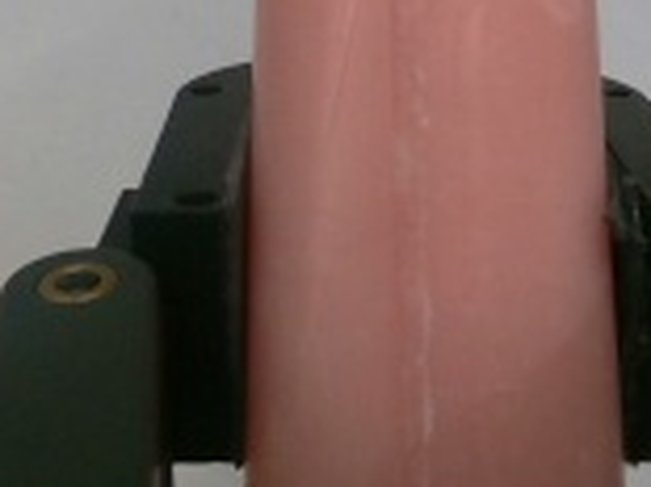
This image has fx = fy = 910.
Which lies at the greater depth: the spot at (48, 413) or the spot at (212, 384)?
The spot at (212, 384).
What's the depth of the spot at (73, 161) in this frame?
214 mm.
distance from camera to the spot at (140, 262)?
81 mm.
